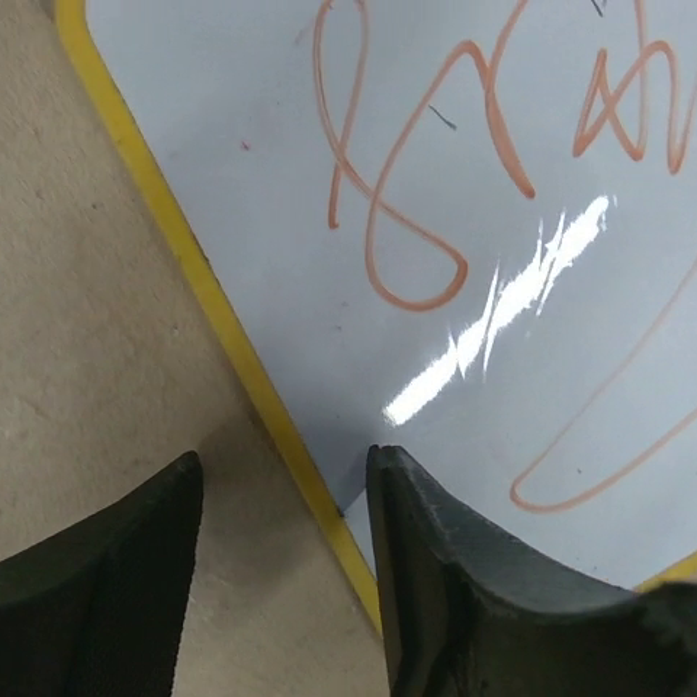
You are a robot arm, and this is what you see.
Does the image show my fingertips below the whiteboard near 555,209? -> Yes.
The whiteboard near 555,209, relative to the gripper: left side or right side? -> Right, that's it.
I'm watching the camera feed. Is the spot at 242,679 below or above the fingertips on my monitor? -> In the frame, the spot at 242,679 is below the fingertips.
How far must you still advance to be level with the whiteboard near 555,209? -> The whiteboard near 555,209: 4.8 centimetres.
